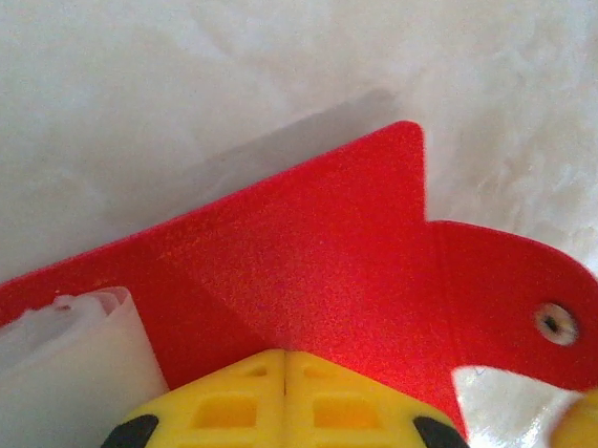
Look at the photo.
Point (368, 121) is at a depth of ten centimetres.
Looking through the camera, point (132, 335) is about seven centimetres away.
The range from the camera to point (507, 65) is twelve centimetres.
